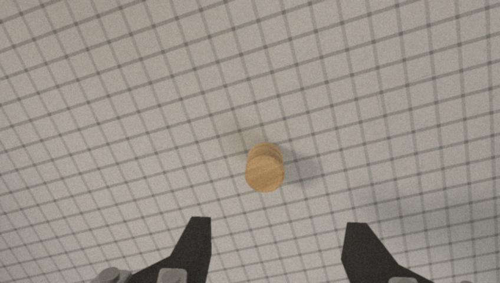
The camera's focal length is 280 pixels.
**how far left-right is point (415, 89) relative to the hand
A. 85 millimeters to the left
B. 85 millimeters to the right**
B.

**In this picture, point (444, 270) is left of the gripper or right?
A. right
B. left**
A.

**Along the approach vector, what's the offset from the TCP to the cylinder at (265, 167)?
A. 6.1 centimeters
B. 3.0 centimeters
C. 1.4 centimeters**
A.

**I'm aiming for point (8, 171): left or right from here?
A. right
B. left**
B.

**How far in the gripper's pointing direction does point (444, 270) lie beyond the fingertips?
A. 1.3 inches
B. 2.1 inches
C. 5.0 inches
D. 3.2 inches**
D.

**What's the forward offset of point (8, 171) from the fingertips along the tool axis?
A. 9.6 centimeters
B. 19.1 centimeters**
A.

